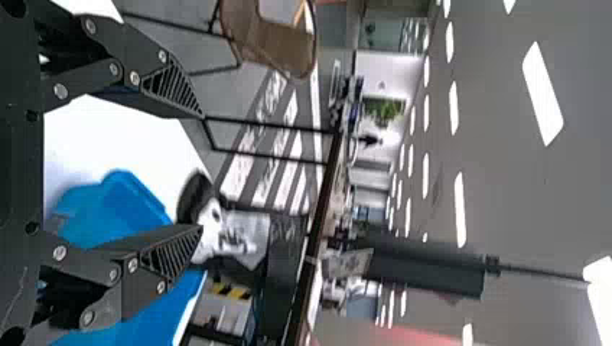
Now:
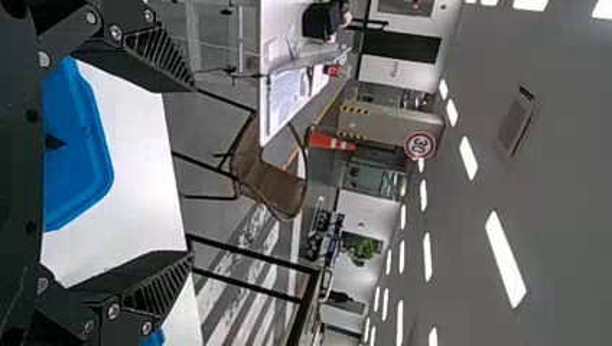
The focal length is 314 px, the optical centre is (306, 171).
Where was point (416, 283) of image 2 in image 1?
[441, 136]
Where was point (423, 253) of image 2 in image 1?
[449, 104]
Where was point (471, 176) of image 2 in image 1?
[508, 10]
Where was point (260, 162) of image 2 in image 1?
[259, 20]
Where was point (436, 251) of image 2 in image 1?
[463, 100]
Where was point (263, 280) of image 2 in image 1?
[290, 152]
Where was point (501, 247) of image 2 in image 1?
[539, 83]
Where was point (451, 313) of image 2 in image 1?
[477, 159]
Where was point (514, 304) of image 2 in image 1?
[547, 141]
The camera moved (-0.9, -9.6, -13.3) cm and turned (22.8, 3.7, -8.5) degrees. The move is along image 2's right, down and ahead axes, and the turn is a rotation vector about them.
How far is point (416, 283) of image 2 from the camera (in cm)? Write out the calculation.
Same point in image 1: (441, 136)
Lens distortion: small
Without the rotation = (441, 136) rotated by (-22.8, -3.7, 8.5) degrees = (418, 282)
Disparity in x = 418 - 416 = 2 px, too small to triangulate
Estimated depth ~ 653.0 cm
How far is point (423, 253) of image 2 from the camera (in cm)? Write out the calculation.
Same point in image 1: (449, 104)
Lens distortion: small
Without the rotation = (449, 104) rotated by (-22.8, -3.7, 8.5) degrees = (425, 251)
Disparity in x = 425 - 423 = 2 px, too small to triangulate
Estimated depth ~ 671.3 cm
